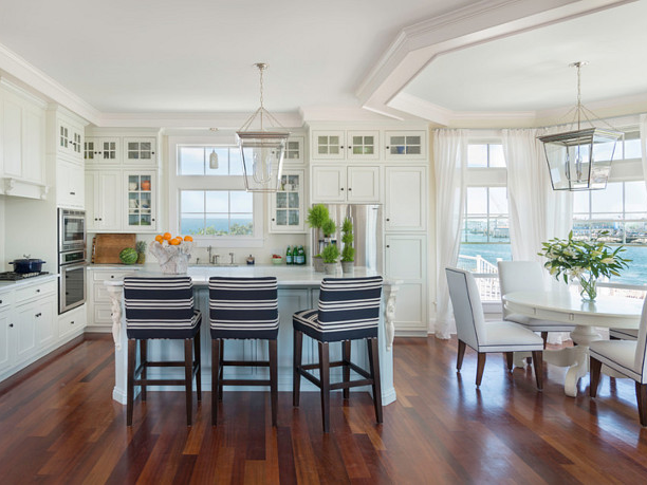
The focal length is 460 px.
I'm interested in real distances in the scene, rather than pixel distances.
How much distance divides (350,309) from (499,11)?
84.4 inches

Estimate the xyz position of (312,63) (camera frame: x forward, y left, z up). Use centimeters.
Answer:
(399, 10, 157)

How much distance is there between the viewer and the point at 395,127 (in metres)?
5.61

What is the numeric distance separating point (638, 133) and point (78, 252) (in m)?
6.55

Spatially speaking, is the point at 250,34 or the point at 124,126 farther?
the point at 124,126

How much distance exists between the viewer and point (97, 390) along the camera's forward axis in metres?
3.72

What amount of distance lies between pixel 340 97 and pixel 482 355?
10.0ft

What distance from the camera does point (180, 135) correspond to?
6.12 m

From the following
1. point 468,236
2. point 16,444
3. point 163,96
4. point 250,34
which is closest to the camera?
point 16,444

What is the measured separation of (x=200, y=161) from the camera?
6.19 meters

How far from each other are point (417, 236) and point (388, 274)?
59cm

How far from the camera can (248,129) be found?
594cm

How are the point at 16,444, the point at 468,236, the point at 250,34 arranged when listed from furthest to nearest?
the point at 468,236 → the point at 250,34 → the point at 16,444

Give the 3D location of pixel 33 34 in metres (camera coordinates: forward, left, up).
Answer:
(3.37, 2.15, 1.55)

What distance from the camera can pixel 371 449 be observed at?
2736 mm

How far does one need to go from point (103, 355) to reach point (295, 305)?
7.80 feet

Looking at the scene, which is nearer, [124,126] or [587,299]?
[587,299]

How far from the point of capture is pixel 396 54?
3.60m

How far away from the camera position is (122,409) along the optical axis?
332 cm

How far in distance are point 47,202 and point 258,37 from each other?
311 cm

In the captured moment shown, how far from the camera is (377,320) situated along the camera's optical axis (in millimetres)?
3140

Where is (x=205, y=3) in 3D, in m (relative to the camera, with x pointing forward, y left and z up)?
(2.93, 0.76, 1.54)

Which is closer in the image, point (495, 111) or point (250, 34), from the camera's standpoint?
point (250, 34)
